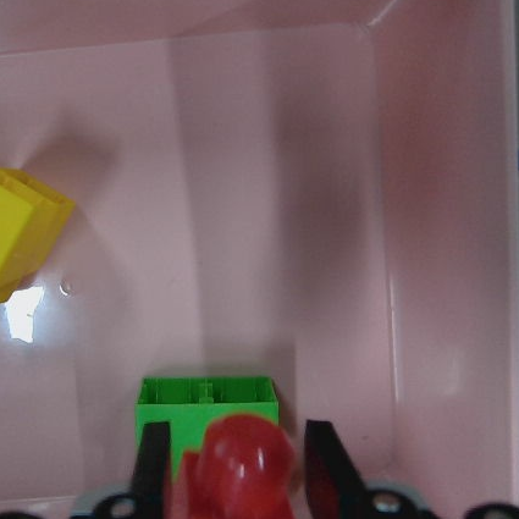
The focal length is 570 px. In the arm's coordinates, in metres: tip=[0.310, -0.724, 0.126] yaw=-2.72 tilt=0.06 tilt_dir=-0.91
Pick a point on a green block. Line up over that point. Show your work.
Green block: pixel (188, 403)
Where the gripper would land: (237, 454)
Error right in the image ≈ -0.018 m
Error up in the image ≈ -0.017 m (as if seen from straight overhead; perspective puts the point's pixel above the landing spot)
Image right, in the arm's axes = (cos(yaw), sin(yaw)) = (cos(-2.72), sin(-2.72)) = (-0.912, -0.409)
Image up, in the arm's axes = (-sin(yaw), cos(yaw)) = (0.409, -0.912)
Move = error right * image right + error up * image up = -0.018 * (-0.912, -0.409) + (-0.017) * (0.409, -0.912) = (0.009, 0.023) m
Goal = tip + move = (0.310, -0.724) + (0.009, 0.023) = (0.319, -0.701) m
Length of the move = sqrt(0.009^2 + 0.023^2) = 0.025 m
Lined up before moving (within 0.02 m)? 0.025 >= 0.02, so no
